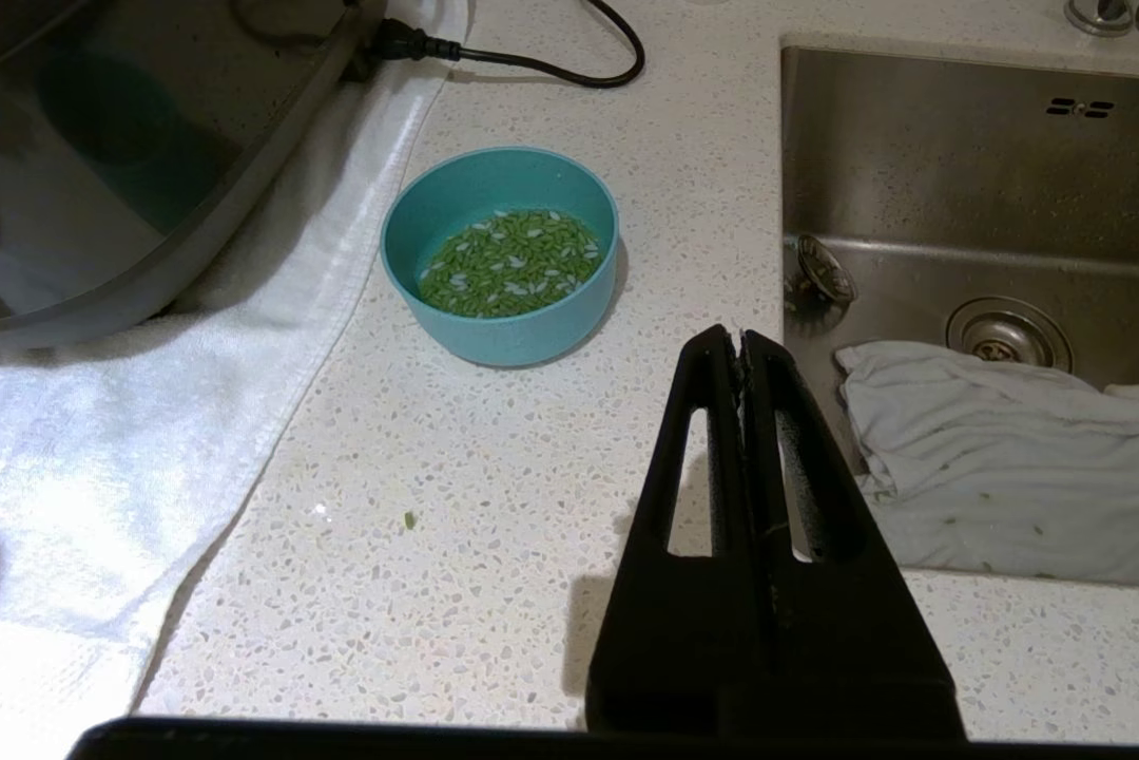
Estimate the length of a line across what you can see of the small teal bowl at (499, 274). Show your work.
Actual size ≈ 11.5 cm
Edges: (499, 148), (499, 365)
Size in the image = 365 - 148 = 217 px
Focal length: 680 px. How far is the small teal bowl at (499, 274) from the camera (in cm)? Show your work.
Distance = focal length · actual size / size in the image = 680 · 11.5 / 217 = 36.0 cm
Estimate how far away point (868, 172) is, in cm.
58.9
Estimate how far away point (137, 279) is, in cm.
28.1
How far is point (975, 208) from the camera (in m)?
0.614
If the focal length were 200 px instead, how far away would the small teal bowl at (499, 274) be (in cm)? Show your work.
Distance = focal length · actual size / size in the image = 200 · 11.5 / 217 = 10.6 cm
